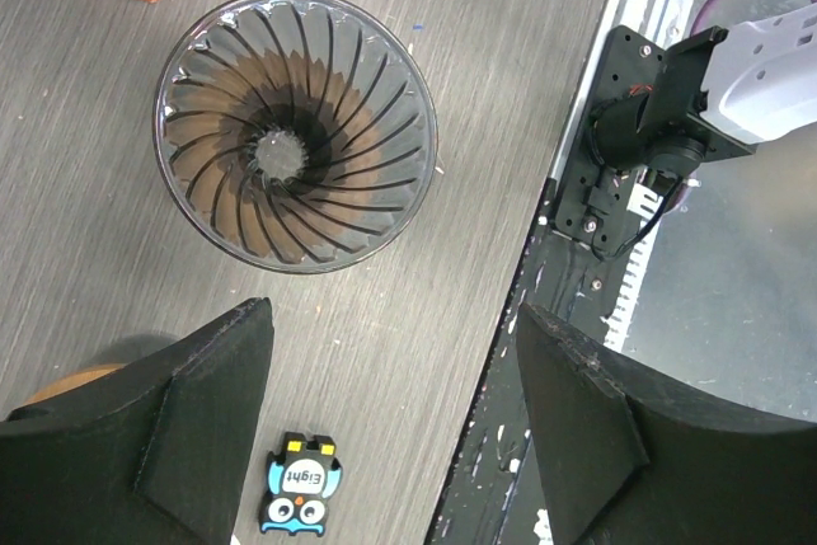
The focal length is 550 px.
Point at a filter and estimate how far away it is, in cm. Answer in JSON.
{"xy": [295, 112], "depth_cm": 26.8}
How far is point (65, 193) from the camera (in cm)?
36.0
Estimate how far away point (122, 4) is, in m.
0.368
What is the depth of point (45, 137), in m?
0.355
